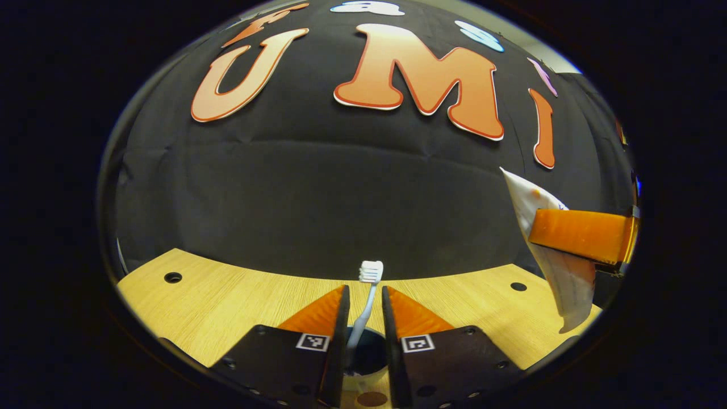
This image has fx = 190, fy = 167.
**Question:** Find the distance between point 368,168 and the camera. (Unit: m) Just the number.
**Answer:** 0.298

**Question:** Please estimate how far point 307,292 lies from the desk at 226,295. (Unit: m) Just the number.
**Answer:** 0.168

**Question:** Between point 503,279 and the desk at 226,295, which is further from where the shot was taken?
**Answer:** point 503,279

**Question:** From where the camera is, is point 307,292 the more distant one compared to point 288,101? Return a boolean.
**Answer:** true

